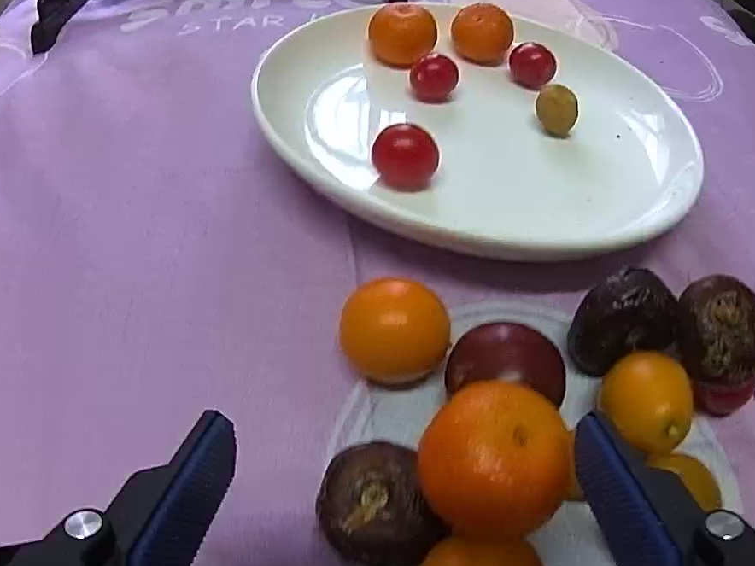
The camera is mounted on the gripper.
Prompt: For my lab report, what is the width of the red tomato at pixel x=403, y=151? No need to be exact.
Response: Maybe 3 centimetres.

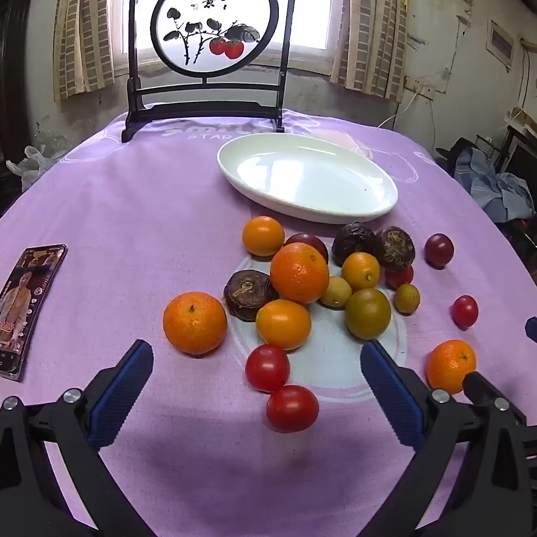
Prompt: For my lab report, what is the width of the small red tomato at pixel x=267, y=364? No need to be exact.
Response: Maybe 3 centimetres.

